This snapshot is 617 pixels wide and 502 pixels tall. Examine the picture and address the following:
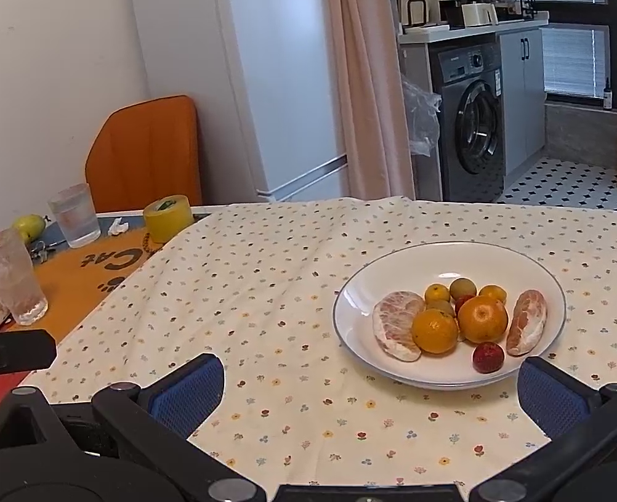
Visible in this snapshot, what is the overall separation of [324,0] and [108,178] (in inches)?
34.08

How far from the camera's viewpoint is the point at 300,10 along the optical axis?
1.171 metres

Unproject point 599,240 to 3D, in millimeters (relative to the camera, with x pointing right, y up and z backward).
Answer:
(353, 13, -480)

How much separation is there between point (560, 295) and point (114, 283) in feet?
1.902

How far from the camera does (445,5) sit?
197.3 centimetres

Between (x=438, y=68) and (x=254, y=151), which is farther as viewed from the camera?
(x=438, y=68)

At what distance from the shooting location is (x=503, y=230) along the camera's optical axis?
0.551m

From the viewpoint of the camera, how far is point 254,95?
1.138 metres

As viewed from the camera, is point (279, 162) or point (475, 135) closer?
point (279, 162)

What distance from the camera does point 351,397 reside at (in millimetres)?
365

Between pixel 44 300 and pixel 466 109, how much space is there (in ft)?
5.798

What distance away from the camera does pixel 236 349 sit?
451 millimetres

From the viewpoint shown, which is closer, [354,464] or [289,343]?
[354,464]

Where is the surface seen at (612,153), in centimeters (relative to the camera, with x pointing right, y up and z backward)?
(178.8, 58.9, -225.5)

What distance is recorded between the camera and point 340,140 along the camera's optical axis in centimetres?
140.9

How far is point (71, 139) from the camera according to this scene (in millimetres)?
1320

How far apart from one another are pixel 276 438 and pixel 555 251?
0.379 metres
